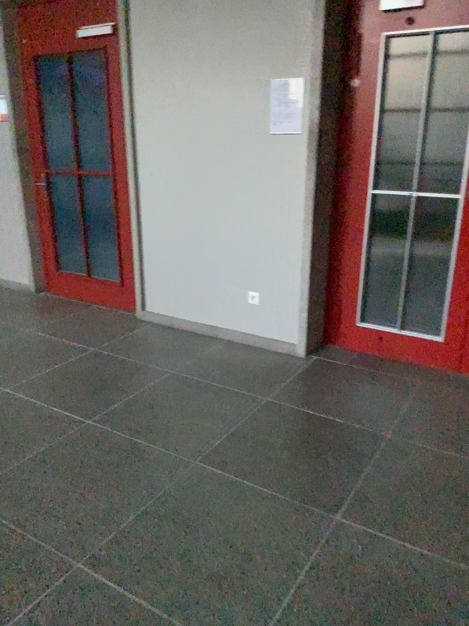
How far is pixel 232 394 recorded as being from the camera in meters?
2.95

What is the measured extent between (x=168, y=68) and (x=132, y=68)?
1.05 ft

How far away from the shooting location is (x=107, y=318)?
4.13 m

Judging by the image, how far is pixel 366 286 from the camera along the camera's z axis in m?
3.41

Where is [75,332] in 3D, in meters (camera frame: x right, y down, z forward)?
(-1.17, 0.20, 3.83)

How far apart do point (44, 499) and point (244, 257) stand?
2007 mm

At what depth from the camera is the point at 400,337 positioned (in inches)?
132

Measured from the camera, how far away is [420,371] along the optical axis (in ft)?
10.6

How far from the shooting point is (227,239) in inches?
140

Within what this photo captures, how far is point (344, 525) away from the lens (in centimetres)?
196

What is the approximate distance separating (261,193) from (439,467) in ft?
6.32

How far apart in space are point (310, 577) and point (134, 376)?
1.72 metres

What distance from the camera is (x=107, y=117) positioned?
3.88m

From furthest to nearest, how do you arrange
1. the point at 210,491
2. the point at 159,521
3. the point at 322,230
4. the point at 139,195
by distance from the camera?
the point at 139,195, the point at 322,230, the point at 210,491, the point at 159,521

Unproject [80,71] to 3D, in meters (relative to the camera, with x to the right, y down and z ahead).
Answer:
(-1.15, -1.77, 3.91)

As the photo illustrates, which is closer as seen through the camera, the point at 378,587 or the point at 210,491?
the point at 378,587

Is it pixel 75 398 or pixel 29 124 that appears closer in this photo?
pixel 75 398

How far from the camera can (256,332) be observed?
3641 millimetres

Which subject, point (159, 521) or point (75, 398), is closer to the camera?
point (159, 521)

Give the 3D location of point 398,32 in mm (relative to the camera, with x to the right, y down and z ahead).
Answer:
(918, -1528, 2889)

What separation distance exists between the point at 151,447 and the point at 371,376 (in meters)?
1.45

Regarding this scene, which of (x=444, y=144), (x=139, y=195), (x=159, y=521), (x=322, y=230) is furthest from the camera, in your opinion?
(x=139, y=195)

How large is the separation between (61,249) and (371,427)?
3.18 metres
